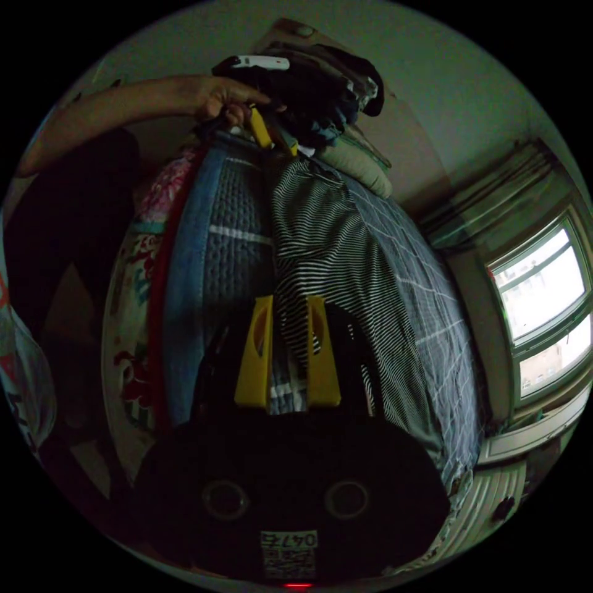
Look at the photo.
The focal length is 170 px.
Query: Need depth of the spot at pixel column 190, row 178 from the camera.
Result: 35.2 centimetres
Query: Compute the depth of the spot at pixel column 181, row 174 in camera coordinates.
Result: 34.1 centimetres
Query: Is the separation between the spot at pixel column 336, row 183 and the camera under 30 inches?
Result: yes
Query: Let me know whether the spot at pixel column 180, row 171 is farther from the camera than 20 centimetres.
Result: yes
